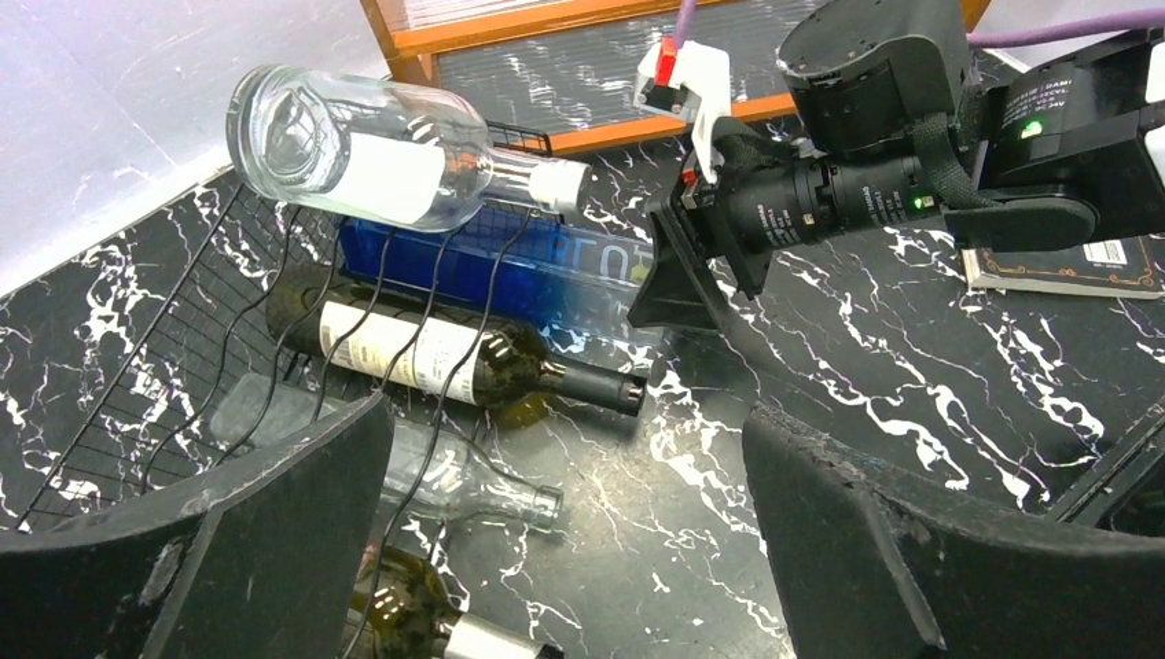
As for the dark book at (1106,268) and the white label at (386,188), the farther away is the dark book.
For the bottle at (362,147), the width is 8.9 cm.
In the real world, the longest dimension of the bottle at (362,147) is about 23.5 cm.
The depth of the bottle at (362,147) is 39.7 cm.
